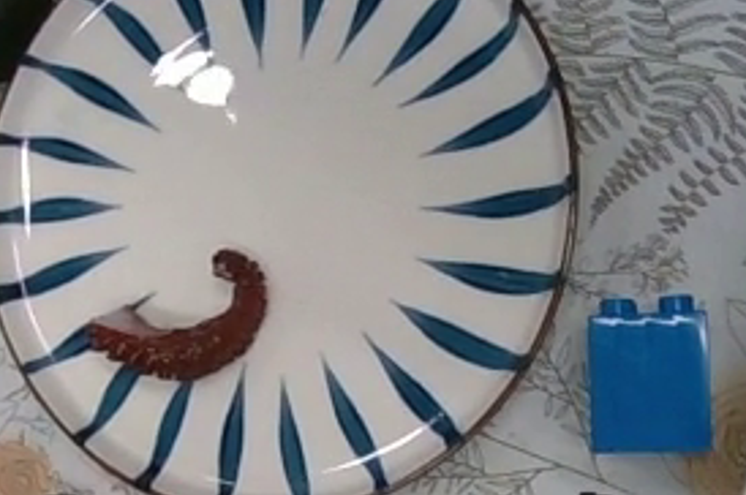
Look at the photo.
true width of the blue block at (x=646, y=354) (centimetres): 3.1
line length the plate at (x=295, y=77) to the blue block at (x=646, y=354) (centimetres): 14.6
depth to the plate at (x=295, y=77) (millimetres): 348
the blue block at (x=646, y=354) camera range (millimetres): 289
